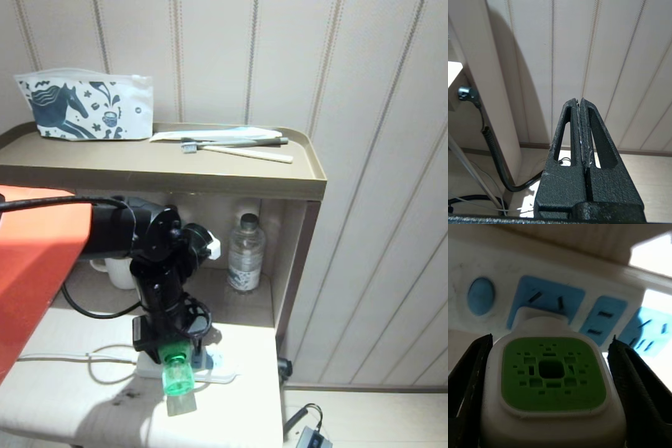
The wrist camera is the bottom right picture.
To grasp the round button @ (x=480, y=296), the gripper must open about 1.4 cm.
The object referred to as the round button @ (x=480, y=296) is roughly 2.0 cm long.
The estimated depth of the round button @ (x=480, y=296) from the camera is 12.9 cm.
